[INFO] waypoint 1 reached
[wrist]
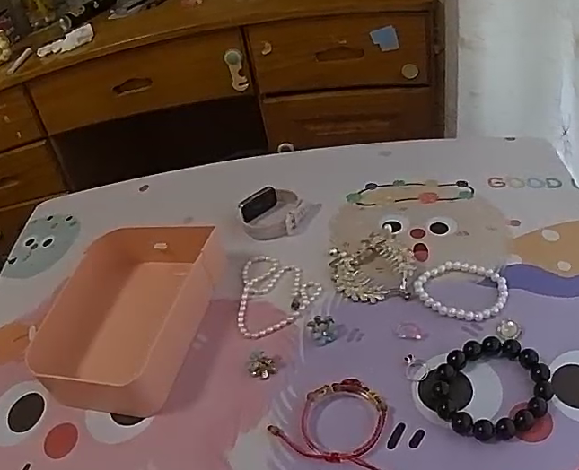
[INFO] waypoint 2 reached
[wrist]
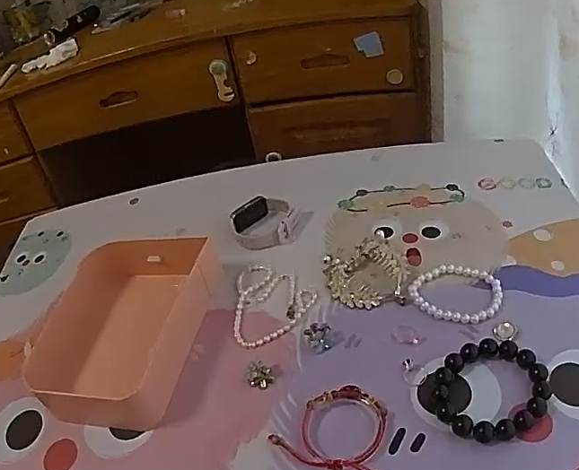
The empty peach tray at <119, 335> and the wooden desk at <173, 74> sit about 716mm from each other.
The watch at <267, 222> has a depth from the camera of 586mm.
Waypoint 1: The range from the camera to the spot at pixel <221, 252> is 520mm.
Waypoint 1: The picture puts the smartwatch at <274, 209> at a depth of 591mm.
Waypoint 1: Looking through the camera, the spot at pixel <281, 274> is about 508mm away.
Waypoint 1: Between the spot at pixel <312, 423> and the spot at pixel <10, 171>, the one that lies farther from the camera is the spot at pixel <10, 171>.
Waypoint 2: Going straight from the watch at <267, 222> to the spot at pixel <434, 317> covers 214mm.
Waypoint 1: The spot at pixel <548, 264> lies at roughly 470mm from the camera.
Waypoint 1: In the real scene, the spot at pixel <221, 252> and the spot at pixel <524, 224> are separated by 293mm, point to point.
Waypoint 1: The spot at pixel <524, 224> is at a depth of 515mm.
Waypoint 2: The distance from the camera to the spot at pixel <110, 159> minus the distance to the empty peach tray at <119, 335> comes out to 798mm.
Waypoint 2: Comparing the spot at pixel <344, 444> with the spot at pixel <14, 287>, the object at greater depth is the spot at pixel <14, 287>.
